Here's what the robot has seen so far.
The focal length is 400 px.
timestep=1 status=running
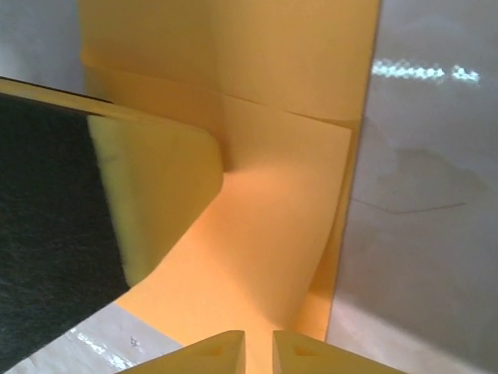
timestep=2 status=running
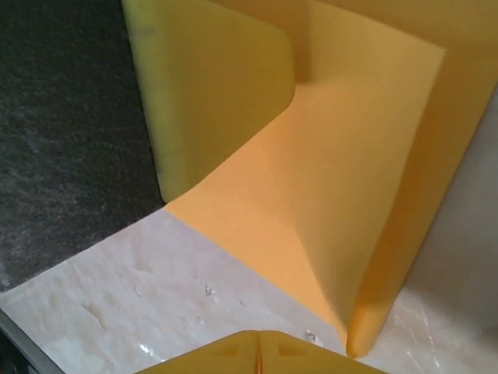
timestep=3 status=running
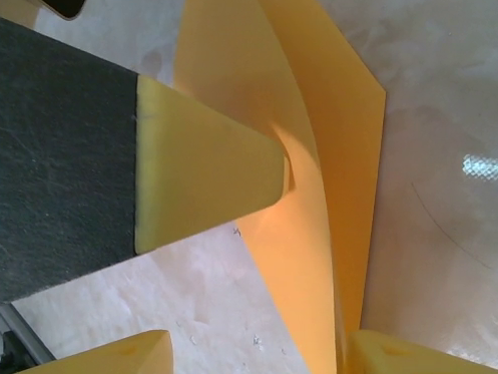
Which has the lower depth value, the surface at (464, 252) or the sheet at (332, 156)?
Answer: The surface at (464, 252).
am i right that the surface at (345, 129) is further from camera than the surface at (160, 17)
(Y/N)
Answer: N.
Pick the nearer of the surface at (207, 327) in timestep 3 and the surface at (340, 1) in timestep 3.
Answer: The surface at (340, 1) in timestep 3.
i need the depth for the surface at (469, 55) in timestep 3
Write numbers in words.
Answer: One hundred twenty-three millimetres.
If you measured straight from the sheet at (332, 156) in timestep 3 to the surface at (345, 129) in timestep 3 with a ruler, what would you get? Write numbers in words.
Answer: Eleven millimetres.
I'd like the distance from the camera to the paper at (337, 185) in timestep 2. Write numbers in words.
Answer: One hundred seven millimetres.
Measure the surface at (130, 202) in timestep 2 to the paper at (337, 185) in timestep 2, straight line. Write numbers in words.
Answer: Sixty millimetres.
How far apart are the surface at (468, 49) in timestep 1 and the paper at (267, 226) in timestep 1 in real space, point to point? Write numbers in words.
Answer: Sixty-three millimetres.
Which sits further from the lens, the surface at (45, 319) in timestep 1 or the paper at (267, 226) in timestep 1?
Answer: The paper at (267, 226) in timestep 1.
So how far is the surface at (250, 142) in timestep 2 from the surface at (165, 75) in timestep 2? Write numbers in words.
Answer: Sixty-one millimetres.
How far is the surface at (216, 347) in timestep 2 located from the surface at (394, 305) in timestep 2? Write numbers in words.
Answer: Fifty-two millimetres.
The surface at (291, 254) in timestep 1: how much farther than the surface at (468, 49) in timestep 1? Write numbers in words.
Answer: Thirty-four millimetres.
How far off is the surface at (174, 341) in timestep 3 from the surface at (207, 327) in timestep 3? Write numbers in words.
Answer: Thirty-eight millimetres.
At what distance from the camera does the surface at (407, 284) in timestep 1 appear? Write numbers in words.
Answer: Ninety-one millimetres.
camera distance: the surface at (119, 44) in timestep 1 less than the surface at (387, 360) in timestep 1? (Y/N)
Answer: N.
